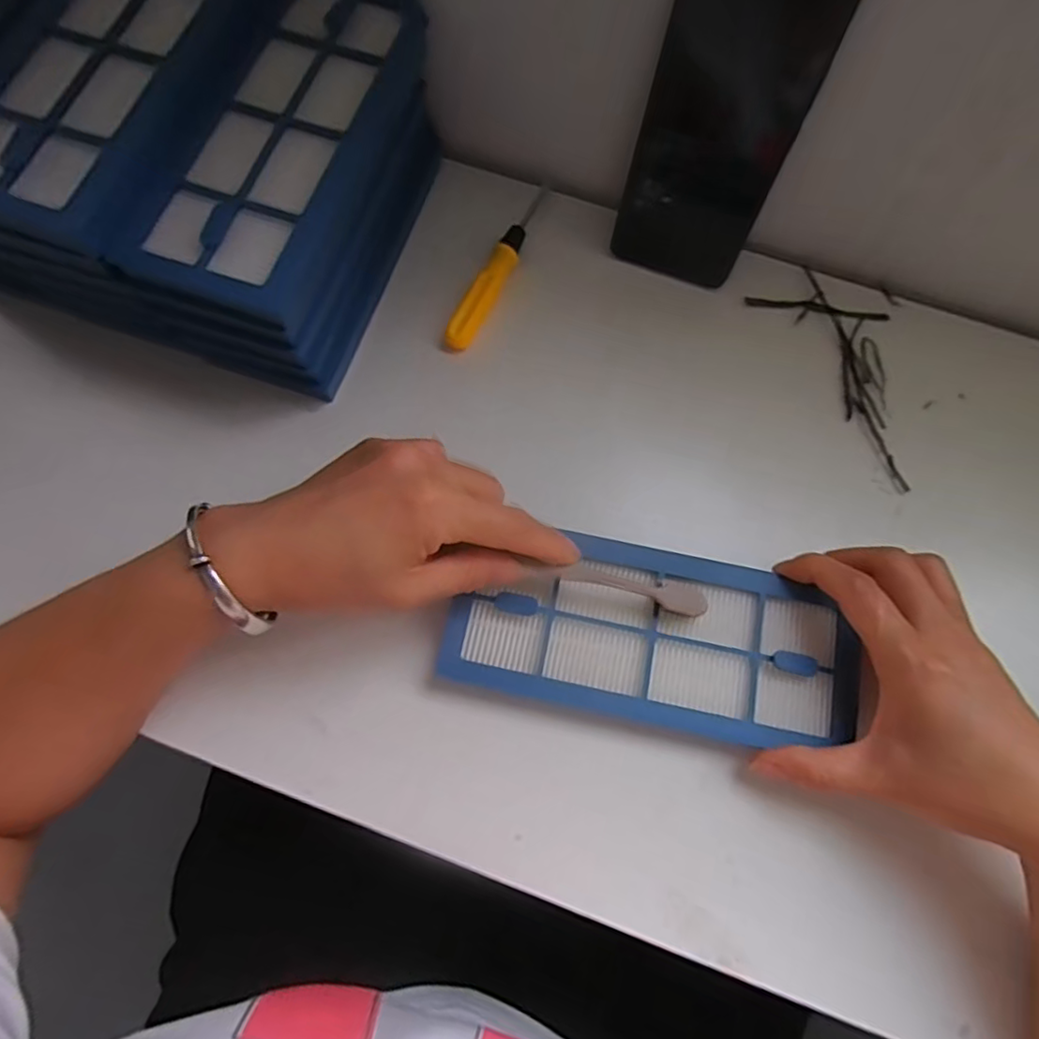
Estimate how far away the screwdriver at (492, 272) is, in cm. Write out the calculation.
Opposite edges: (548, 186), (448, 351)
Real span across the line of sight ≈ 12.2 cm
Span in the image = √((548 − 448)² + (351 − 186)²) = 193 px
Focal length ≈ 600 px
Distance = focal length × real span ÷ span in the image = 600 × 12.2 ÷ 193 = 37.9 cm
